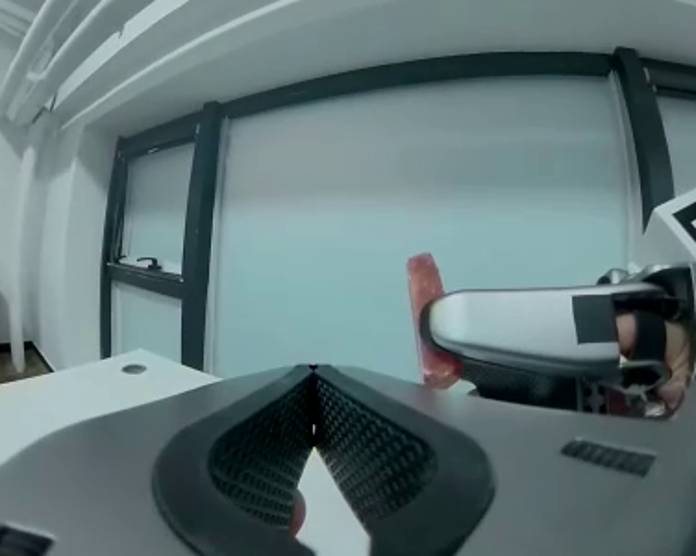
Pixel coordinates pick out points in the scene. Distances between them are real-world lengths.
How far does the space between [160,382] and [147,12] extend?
143.7 cm

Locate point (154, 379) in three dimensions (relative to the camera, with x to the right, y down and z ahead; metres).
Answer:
(-0.466, 0.266, 0.592)

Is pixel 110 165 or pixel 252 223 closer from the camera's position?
pixel 252 223

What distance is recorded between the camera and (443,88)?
2.653 feet

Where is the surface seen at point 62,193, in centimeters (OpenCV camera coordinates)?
(-180.7, -46.7, 119.5)

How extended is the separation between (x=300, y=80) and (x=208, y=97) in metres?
0.454

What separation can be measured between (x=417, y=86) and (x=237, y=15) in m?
0.720

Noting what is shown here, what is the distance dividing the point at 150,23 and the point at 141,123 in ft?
2.110

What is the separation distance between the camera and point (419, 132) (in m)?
0.853

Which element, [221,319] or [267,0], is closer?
[267,0]

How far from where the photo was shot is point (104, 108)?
100.7 centimetres

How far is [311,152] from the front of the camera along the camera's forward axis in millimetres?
982

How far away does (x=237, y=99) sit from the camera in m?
1.029

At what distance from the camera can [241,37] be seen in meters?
0.681

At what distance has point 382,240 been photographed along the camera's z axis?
921 mm

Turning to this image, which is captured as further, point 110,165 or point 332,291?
point 110,165

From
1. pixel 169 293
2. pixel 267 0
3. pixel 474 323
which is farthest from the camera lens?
pixel 169 293

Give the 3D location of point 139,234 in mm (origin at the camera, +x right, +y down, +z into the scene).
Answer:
(-1240, -226, 1393)

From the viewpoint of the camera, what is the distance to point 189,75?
810 mm

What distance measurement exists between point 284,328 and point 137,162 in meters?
1.416

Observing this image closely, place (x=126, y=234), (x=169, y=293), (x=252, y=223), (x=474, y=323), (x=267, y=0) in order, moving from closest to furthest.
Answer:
(x=474, y=323)
(x=267, y=0)
(x=252, y=223)
(x=169, y=293)
(x=126, y=234)

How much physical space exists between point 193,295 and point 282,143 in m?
0.751

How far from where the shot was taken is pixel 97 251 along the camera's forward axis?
136.1 centimetres
